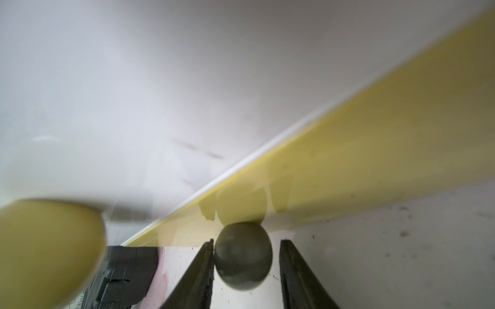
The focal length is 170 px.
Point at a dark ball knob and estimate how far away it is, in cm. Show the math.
Pixel: (242, 254)
Edges: (214, 256), (272, 256)
Size in pixels = 272 - 214 = 58 px
Actual size ≈ 2.7 cm
Depth = focal length * actual size / size in pixels = 170 * 2.7 / 58 = 7.9 cm
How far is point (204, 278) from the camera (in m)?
0.073
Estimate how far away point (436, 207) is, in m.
0.065
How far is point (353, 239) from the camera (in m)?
0.083
